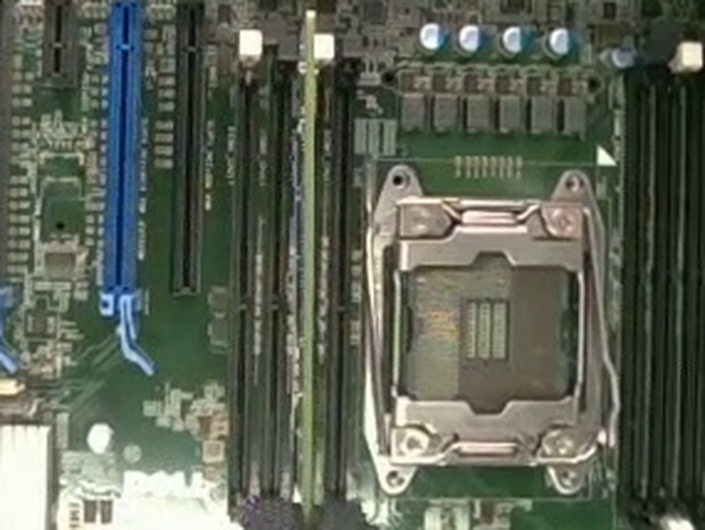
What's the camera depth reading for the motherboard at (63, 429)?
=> about 30.5 centimeters
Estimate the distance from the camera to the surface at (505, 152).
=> about 31.8 centimeters
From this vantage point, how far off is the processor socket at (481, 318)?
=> about 31.9 centimeters
